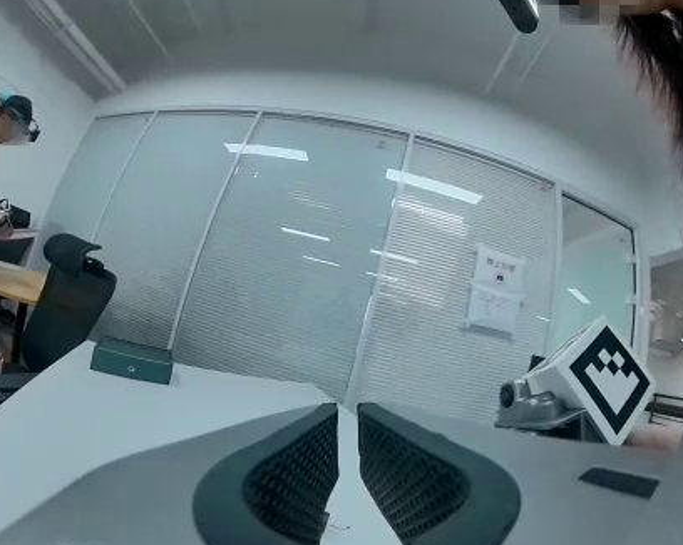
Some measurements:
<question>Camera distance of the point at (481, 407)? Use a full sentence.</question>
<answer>Judging by eye, the point at (481, 407) is 3.8ft from the camera.</answer>
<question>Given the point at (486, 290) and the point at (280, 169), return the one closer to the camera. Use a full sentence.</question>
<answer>Comparing the point at (486, 290) with the point at (280, 169), the nearer to the camera is the point at (486, 290).</answer>
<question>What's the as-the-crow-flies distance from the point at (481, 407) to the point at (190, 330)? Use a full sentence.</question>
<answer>The 3D distance between the point at (481, 407) and the point at (190, 330) comes to 5.6ft.</answer>
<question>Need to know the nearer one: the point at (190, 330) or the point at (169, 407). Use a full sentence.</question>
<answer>For the point at (190, 330) versus the point at (169, 407), closer to the camera is the point at (169, 407).</answer>
